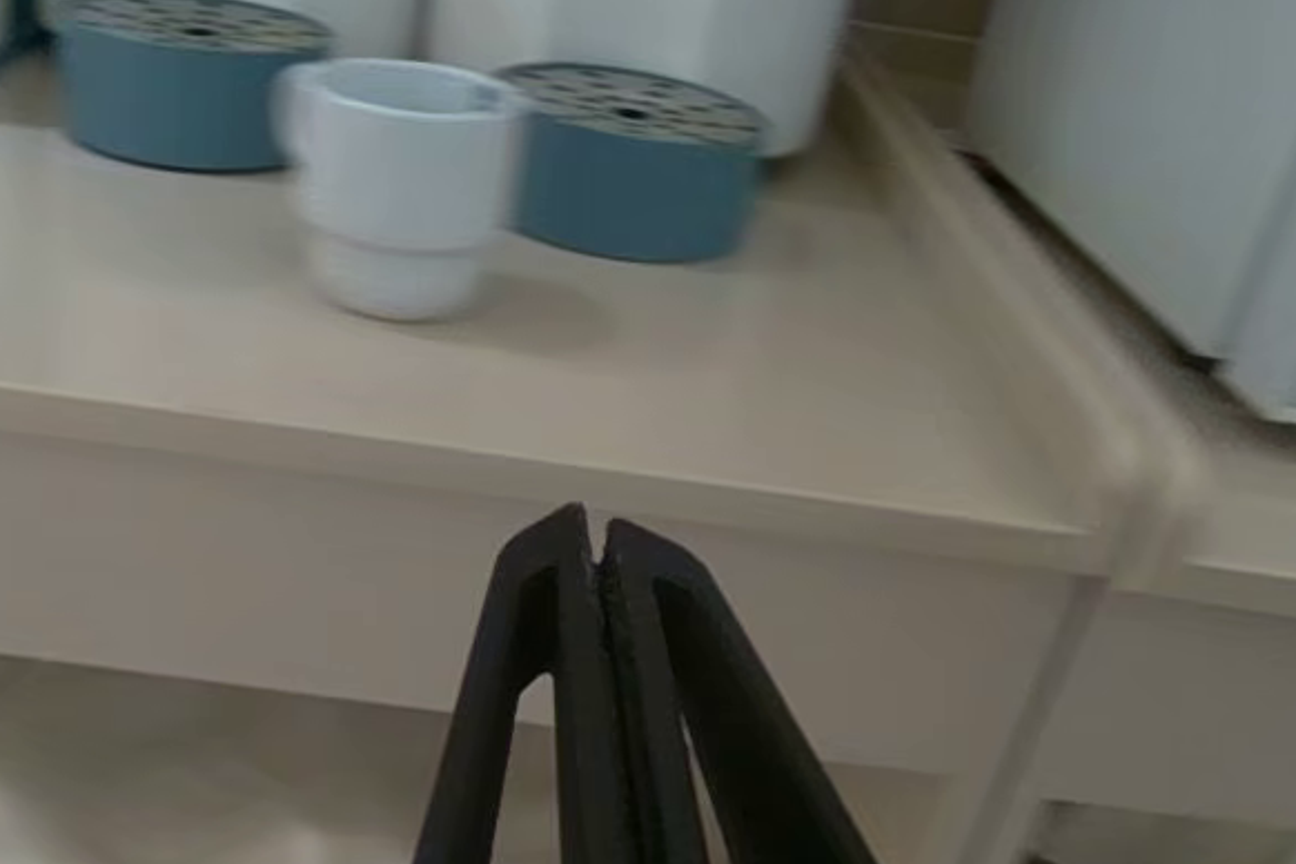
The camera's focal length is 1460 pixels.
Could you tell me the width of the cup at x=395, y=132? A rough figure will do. Best guess: 3 inches.
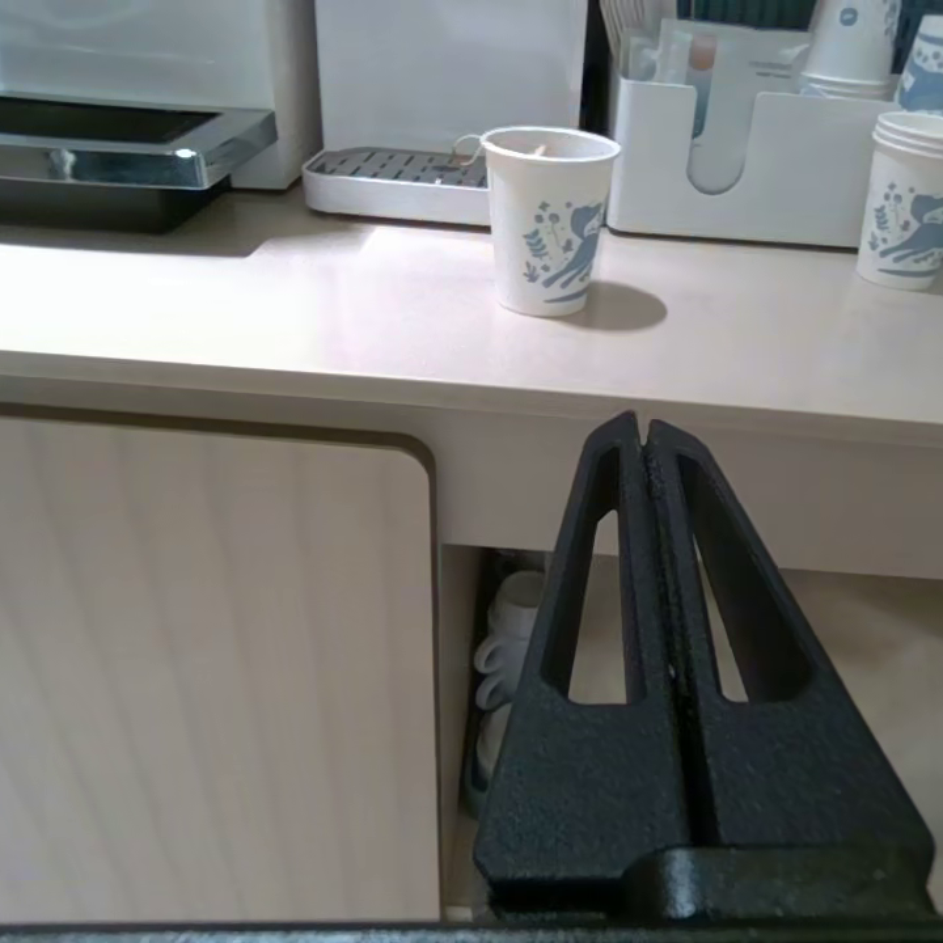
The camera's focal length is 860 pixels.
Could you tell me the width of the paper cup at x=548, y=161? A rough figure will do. Best guess: 2 inches.
